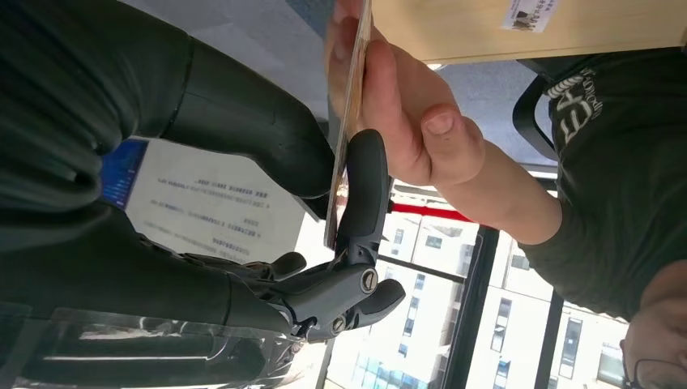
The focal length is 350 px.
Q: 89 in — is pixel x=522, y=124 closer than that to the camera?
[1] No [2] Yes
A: 2
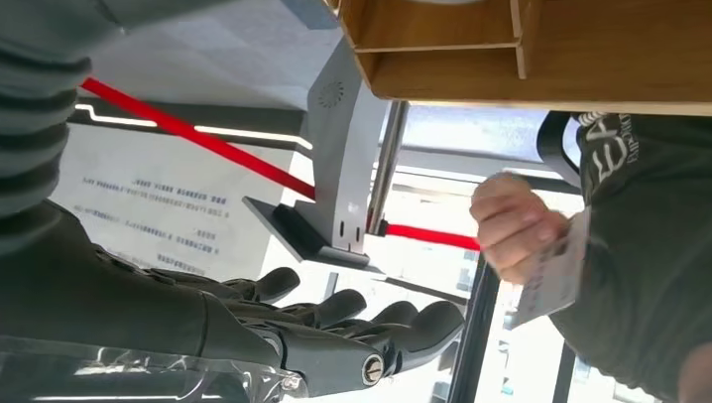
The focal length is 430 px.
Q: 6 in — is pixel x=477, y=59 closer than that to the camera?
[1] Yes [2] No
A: 2
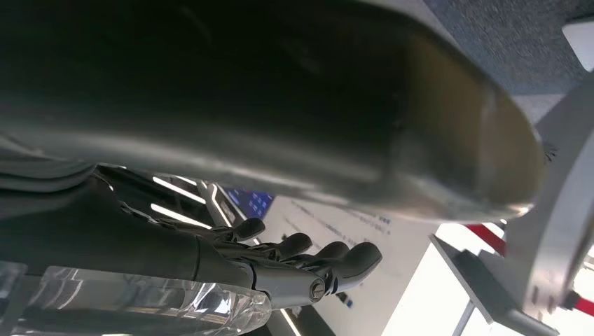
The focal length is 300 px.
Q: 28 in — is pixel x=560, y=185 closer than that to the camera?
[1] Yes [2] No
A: 2
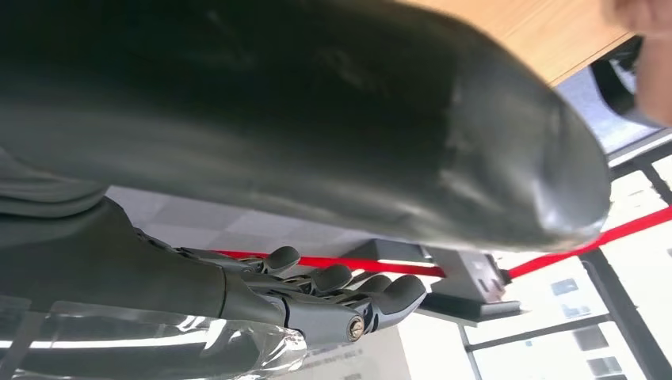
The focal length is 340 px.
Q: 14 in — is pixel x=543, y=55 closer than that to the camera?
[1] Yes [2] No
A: 2
